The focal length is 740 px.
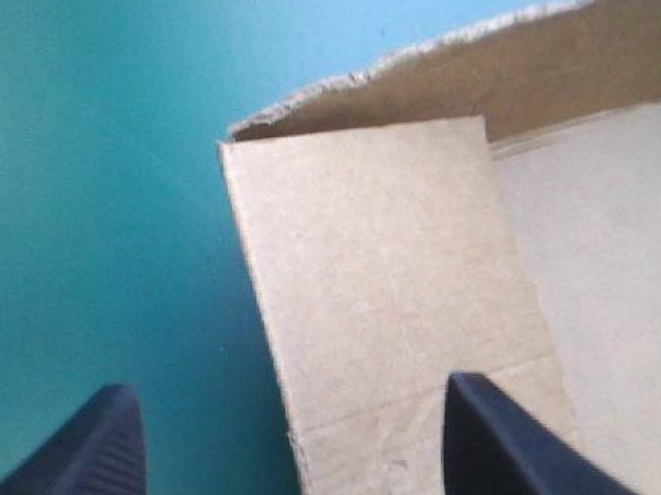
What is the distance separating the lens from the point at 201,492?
0.31 m

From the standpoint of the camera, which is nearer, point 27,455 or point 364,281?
point 364,281

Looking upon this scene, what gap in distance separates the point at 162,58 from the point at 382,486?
0.22 meters

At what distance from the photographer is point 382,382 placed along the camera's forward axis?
21.7 centimetres

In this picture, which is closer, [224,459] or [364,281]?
[364,281]

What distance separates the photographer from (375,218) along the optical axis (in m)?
0.23

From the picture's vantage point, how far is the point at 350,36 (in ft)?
1.11

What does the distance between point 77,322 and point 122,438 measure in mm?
233

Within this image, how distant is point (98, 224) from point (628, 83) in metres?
0.23

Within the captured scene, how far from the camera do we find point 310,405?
206 millimetres

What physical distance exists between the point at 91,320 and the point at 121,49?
126 mm

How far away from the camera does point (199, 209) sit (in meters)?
0.33

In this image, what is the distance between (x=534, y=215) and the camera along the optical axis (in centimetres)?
31.8

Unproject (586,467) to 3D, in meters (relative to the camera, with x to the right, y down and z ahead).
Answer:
(0.030, 0.026, 0.090)

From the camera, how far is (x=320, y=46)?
33.8 centimetres

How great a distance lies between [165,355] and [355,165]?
13.9 centimetres

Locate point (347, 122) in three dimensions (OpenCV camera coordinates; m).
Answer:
(0.005, -0.040, 0.239)

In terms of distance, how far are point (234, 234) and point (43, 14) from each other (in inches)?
5.54

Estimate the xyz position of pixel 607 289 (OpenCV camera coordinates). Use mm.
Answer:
(112, 17, 313)

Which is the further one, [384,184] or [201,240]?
[201,240]

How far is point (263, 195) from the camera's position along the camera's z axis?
21.3cm
